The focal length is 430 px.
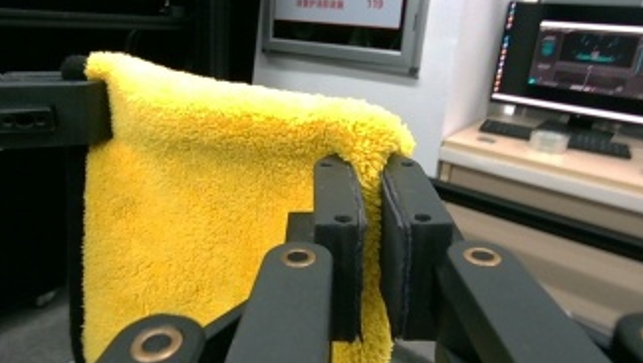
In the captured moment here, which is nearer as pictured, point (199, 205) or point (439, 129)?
point (199, 205)

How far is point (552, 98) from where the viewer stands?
1.470 metres

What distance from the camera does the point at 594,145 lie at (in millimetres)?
1293

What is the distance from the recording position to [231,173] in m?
0.141

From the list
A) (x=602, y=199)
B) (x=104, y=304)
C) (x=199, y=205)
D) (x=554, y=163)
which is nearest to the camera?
(x=199, y=205)

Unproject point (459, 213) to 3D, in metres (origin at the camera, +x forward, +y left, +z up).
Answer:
(1.382, -0.441, -0.101)

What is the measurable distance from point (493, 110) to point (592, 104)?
13.60 inches

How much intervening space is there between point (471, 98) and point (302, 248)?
58.89 inches

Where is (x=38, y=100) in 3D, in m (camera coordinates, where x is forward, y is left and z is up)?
(0.155, 0.102, 0.030)

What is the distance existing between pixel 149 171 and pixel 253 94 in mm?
60

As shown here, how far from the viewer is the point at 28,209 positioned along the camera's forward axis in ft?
4.660

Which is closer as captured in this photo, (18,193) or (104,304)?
(104,304)

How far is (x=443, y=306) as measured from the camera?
0.250 feet

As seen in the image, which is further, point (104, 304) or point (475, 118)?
point (475, 118)

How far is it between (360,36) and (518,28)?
23.05 inches

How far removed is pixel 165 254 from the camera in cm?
16.6

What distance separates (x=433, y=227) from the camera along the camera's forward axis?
0.249 feet

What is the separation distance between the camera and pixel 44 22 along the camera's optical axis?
1.060 m

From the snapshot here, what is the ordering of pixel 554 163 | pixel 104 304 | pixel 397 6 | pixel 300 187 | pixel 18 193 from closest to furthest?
1. pixel 300 187
2. pixel 104 304
3. pixel 554 163
4. pixel 397 6
5. pixel 18 193

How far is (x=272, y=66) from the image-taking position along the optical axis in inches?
64.48

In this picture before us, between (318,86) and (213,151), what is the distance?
56.35 inches

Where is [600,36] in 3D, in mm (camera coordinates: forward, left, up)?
(1340, -891, 463)

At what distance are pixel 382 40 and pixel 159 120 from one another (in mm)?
1274
